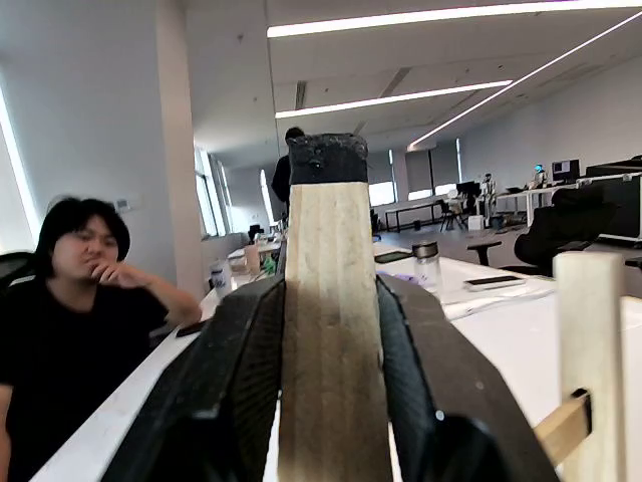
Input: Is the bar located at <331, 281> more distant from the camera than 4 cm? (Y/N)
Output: Y
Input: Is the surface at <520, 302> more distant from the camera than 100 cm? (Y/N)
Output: N
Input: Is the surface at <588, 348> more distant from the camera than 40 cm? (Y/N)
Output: N
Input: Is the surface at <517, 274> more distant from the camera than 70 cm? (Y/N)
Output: Y
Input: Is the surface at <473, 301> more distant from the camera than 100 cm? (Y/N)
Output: N
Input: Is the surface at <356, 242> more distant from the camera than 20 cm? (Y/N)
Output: N
